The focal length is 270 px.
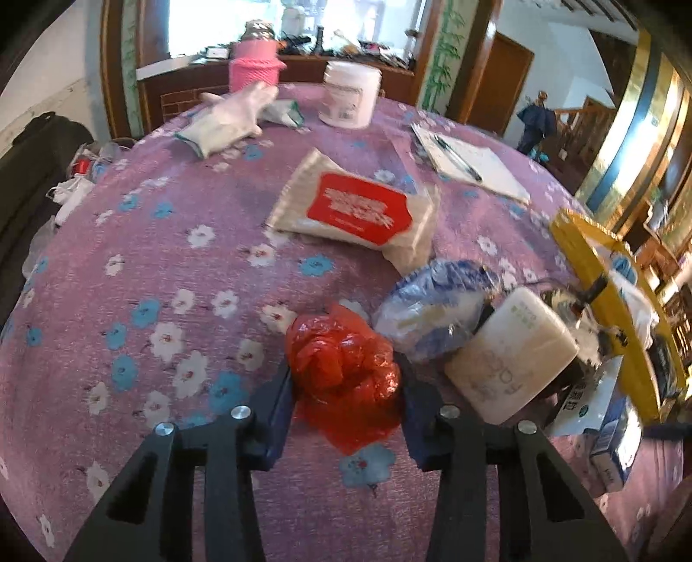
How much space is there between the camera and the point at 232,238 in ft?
0.60

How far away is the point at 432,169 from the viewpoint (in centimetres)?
31.0

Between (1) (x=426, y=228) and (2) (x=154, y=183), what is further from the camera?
(2) (x=154, y=183)

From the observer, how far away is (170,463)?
5.1cm

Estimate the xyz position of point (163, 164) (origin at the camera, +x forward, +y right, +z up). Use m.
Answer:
(0.236, -0.218, 0.152)

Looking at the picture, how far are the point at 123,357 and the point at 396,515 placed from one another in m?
0.17

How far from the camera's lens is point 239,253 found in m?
0.18

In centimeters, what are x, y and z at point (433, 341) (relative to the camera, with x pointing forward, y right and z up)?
(12.3, 4.3, -2.4)

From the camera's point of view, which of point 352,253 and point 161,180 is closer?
point 352,253

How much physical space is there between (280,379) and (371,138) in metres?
0.36

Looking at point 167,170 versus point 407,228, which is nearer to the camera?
point 407,228

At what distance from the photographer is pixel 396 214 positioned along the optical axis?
16.4 cm

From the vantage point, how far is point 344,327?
4.37 inches

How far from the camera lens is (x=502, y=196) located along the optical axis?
314 mm

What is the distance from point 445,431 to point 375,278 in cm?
12.3

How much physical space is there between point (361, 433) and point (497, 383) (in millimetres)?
75

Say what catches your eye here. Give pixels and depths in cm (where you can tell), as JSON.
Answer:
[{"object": "crumpled red plastic bag", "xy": [341, 367], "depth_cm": 9.8}, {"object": "white pack", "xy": [510, 354], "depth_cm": 11.1}, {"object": "yellow box", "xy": [592, 267]}, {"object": "blue-white packet", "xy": [428, 303], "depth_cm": 12.5}, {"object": "purple flowered tablecloth", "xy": [151, 259], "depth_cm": 15.9}, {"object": "red-labelled tissue pack", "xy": [358, 212], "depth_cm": 17.4}]

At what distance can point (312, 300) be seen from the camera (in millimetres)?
162
